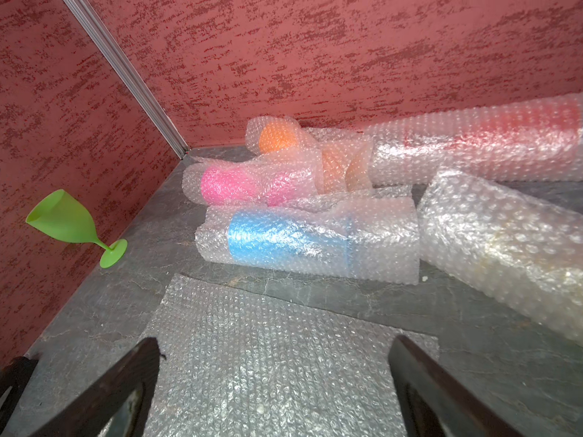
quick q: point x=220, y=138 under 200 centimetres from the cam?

Yes

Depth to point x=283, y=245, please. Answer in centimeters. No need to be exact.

From the lens, point x=283, y=245 is about 32 centimetres away.

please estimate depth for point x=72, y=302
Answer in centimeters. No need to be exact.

Point x=72, y=302 appears at a camera distance of 49 centimetres.

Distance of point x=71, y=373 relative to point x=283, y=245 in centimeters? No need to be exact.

Measured point to point, point x=283, y=245 and point x=71, y=373 are 42 centimetres apart.

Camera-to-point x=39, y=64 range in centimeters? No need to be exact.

The camera is separated from point x=39, y=64 by 48 centimetres.

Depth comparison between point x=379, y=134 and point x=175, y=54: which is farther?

Comparing point x=379, y=134 with point x=175, y=54, the object at greater depth is point x=175, y=54.

